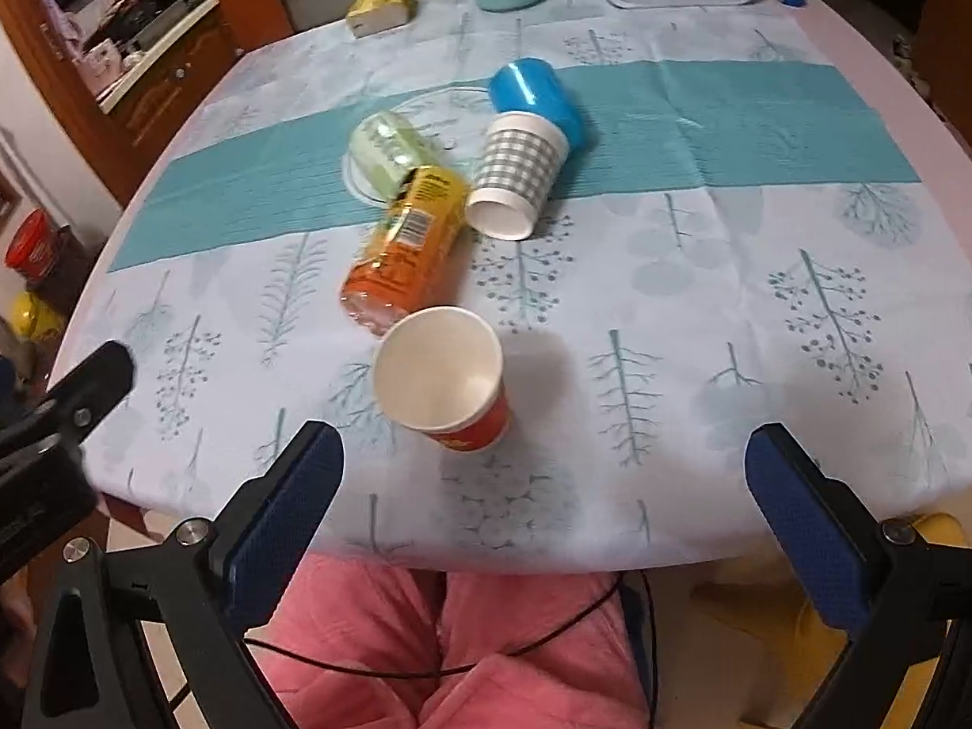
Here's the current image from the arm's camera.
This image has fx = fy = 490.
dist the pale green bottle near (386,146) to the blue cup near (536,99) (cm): 14.5
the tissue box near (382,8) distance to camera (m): 0.706
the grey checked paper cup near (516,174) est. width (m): 0.062
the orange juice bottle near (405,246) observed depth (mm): 338
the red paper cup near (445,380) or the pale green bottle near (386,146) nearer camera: red paper cup
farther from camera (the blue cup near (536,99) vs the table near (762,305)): blue cup
